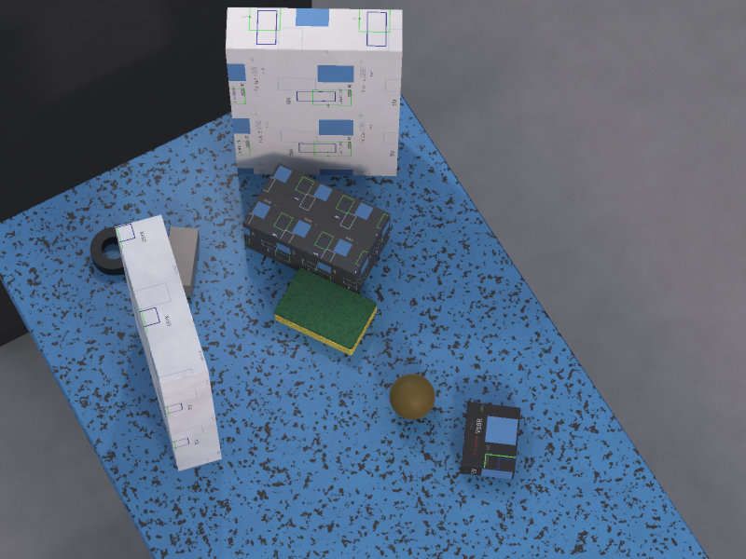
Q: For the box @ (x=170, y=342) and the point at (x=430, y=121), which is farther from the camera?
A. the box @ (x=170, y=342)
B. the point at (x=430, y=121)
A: B. the point at (x=430, y=121)
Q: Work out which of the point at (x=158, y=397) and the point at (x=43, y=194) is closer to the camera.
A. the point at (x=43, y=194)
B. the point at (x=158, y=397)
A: B. the point at (x=158, y=397)
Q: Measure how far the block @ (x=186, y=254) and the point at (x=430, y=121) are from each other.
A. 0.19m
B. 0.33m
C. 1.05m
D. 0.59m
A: C. 1.05m
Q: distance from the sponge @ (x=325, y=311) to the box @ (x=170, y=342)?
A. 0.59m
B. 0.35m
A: B. 0.35m
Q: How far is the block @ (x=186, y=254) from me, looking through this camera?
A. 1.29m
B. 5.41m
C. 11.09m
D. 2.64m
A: D. 2.64m
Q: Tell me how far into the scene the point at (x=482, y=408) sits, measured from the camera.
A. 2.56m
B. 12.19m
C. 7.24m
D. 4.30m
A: A. 2.56m
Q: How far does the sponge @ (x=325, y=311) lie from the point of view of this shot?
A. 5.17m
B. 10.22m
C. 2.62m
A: C. 2.62m
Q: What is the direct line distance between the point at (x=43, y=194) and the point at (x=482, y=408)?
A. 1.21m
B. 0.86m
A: B. 0.86m
